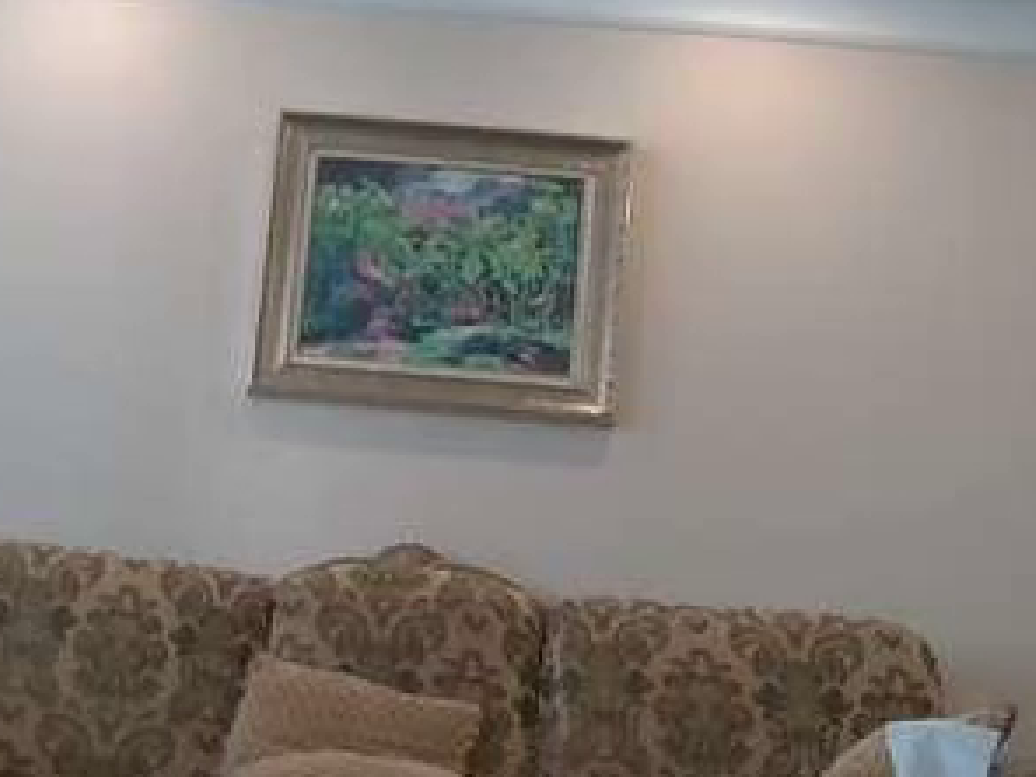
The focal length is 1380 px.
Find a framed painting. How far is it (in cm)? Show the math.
Position in the image: (446, 257)
Endpoints: (271, 253), (616, 282)
Apparent size = sqrt((616 - 271)^2 + (282 - 253)^2) = 346 px
Physical size: about 76.9 cm
Distance = focal length * physical size / apparent size = 1380 * 76.9 / 346 = 306.7 cm
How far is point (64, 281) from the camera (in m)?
3.058
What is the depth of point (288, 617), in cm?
267.2
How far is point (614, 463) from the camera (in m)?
2.990
